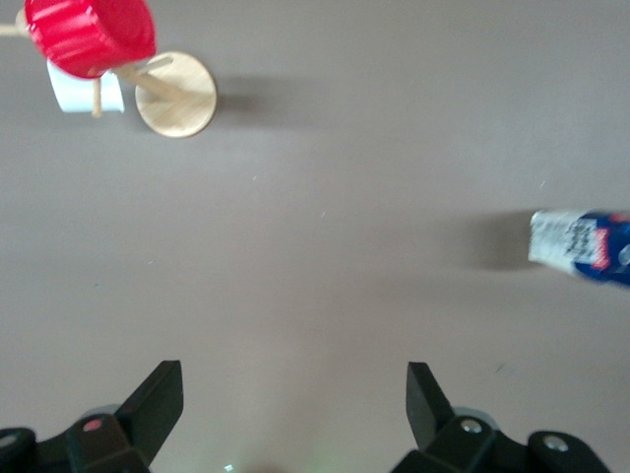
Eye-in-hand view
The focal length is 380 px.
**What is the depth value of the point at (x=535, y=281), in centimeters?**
Maybe 61.1 centimeters.

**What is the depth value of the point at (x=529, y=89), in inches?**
Close to 22.2 inches.

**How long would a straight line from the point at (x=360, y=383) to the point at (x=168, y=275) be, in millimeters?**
Just about 377 millimeters.

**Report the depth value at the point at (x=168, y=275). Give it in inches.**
25.3 inches or so.

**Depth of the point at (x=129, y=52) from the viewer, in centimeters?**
Estimated at 31.4 centimeters.

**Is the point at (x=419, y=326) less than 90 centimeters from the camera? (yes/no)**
yes

